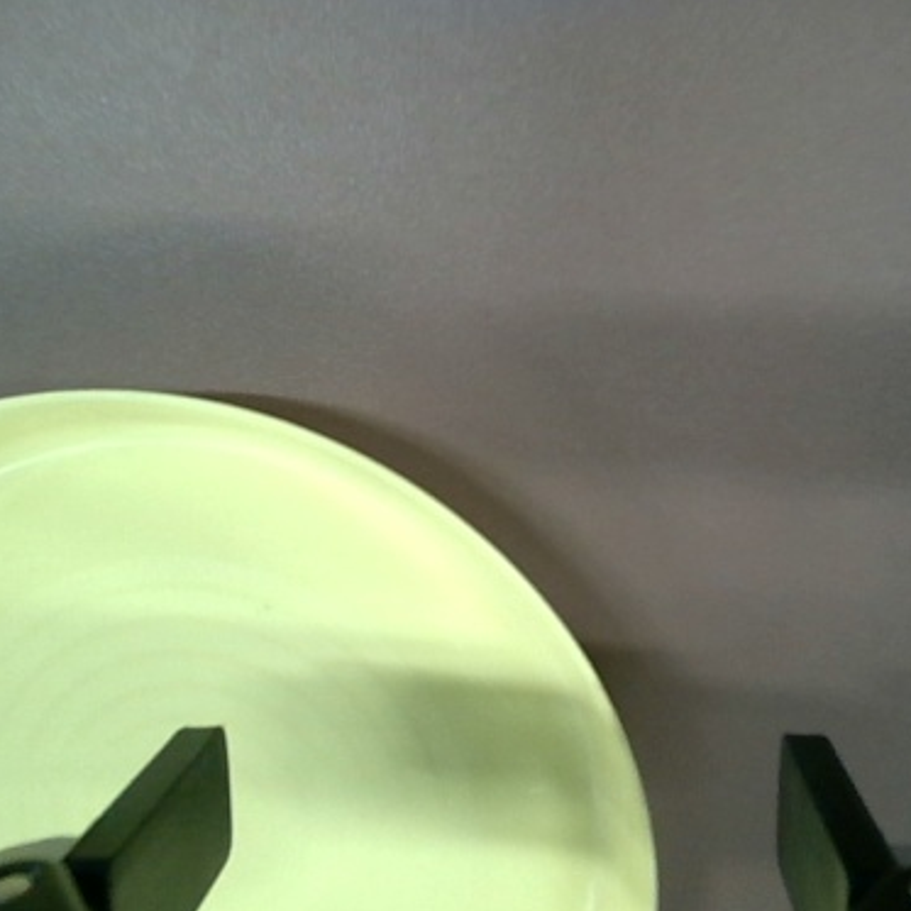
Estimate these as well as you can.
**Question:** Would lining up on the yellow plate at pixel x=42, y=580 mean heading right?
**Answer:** no

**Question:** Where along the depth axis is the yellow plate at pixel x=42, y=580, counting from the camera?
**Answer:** roughly 17.5 centimetres

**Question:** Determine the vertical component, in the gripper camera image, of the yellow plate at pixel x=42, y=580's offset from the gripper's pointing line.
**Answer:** 2.7 centimetres up

